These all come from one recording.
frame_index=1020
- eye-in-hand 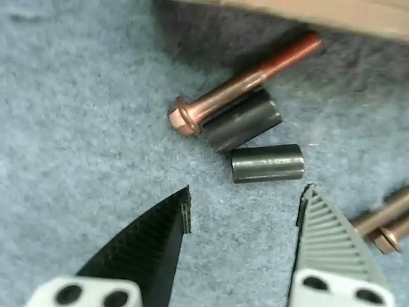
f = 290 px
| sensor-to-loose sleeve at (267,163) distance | 5.6 inches |
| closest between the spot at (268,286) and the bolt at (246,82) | the bolt at (246,82) |
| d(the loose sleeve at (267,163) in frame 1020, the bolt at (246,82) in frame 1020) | 1.6 inches |
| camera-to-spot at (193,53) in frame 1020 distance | 5.2 inches |
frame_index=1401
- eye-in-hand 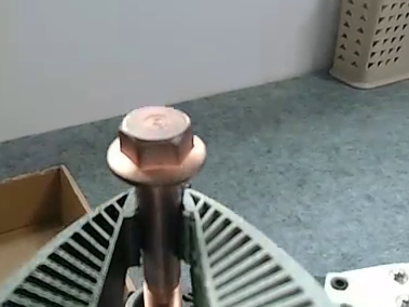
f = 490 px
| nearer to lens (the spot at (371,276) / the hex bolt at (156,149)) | the hex bolt at (156,149) |
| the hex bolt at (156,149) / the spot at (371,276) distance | 3.8 inches |
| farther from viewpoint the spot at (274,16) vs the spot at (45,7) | the spot at (274,16) |
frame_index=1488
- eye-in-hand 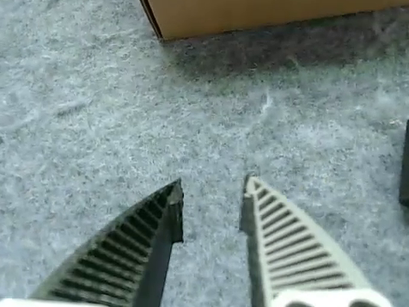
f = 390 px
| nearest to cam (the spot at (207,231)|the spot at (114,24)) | the spot at (207,231) |
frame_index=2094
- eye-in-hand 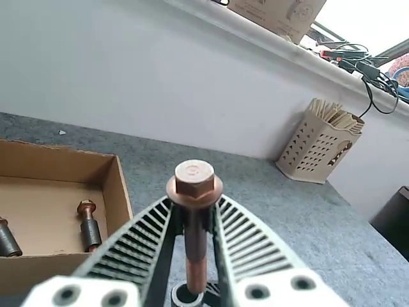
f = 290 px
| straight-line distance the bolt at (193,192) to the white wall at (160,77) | 16.4 inches |
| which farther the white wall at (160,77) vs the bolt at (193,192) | the white wall |
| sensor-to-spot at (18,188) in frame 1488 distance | 7.2 inches |
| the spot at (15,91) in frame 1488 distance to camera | 7.8 inches |
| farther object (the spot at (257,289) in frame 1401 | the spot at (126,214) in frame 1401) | the spot at (126,214) in frame 1401 |
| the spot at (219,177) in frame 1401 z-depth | 19.1 inches |
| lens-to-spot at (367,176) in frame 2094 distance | 37.0 inches |
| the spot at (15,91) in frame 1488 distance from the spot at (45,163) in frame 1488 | 1.8 inches |
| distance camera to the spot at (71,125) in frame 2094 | 19.0 inches |
